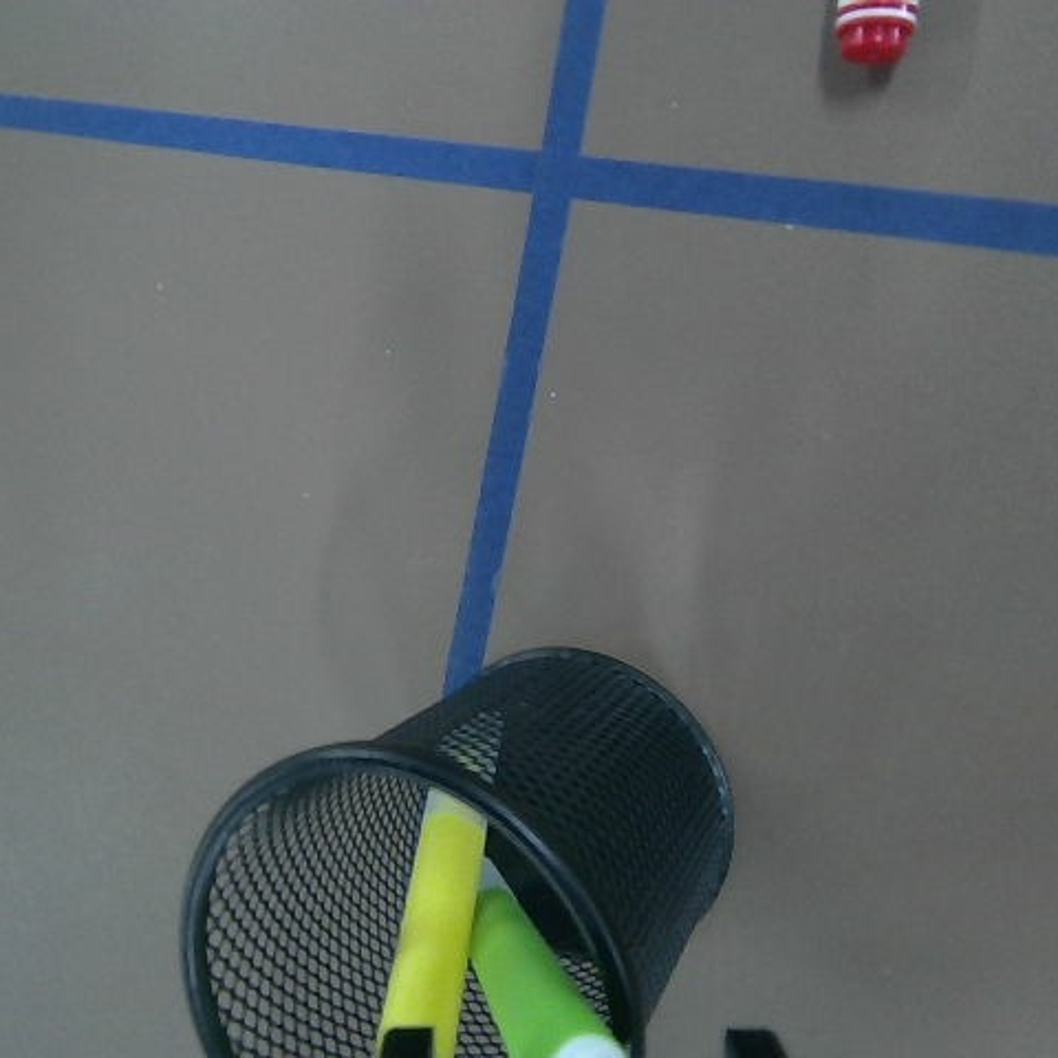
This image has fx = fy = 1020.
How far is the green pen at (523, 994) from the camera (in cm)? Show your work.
True size ≈ 1.5 cm
Opposite edges: (492, 1016), (563, 967)
Apparent size = sqrt((563 - 492)^2 + (1016 - 967)^2) = 86 px
Distance from the camera = focal length * true size / apparent size = 1020 * 1.5 / 86 = 17.8 cm
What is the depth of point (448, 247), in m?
0.26
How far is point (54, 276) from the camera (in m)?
0.32
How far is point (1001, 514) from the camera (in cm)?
21.6
